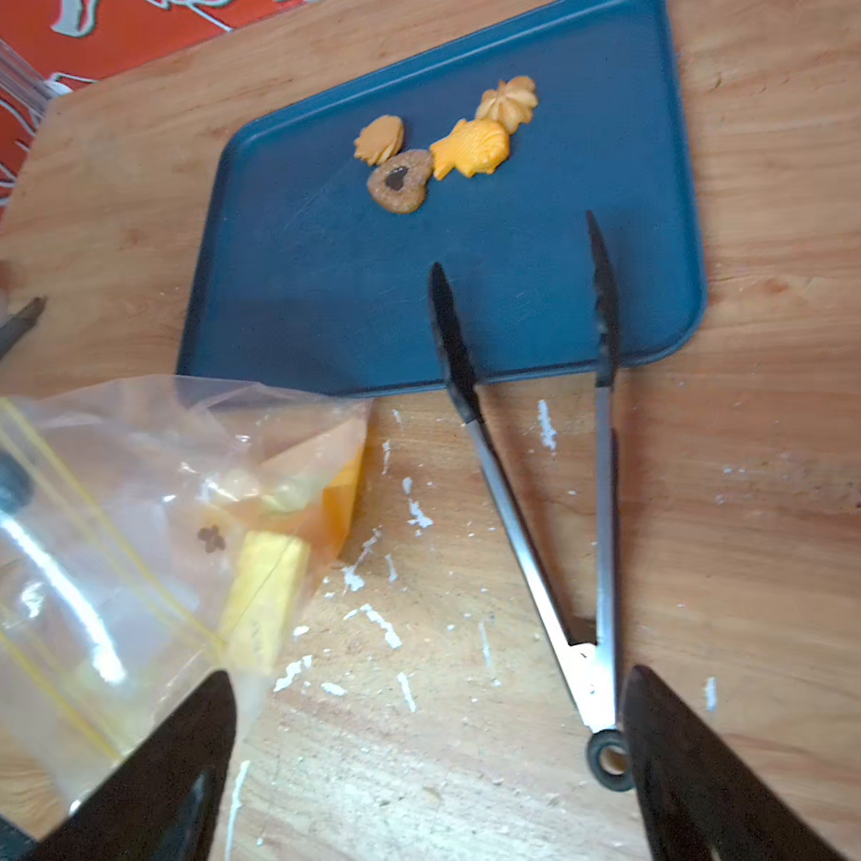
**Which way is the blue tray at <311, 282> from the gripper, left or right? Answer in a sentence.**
From the hand's current position, the blue tray at <311, 282> is to the left.

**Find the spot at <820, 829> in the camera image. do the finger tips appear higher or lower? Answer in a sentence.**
The finger tips are higher in the camera image.

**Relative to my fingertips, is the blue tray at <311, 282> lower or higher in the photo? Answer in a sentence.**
In the photo, the blue tray at <311, 282> appears higher than the fingertips.

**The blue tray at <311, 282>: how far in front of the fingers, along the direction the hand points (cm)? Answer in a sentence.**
In the pointing direction, the distance still to close between the jaws and the blue tray at <311, 282> is 32.0 centimeters.

